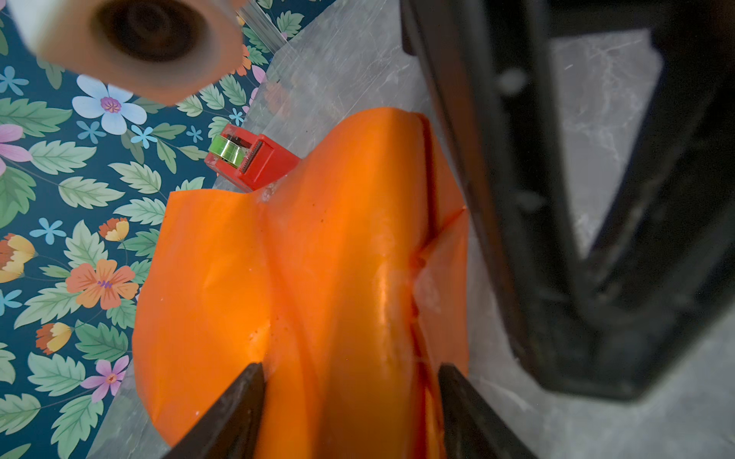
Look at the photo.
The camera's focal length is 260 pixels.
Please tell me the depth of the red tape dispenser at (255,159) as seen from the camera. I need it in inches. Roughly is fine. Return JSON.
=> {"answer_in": 9}
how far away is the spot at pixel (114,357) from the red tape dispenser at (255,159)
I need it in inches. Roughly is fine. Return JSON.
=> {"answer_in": 17}
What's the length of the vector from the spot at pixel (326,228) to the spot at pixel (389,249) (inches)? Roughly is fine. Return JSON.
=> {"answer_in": 1}
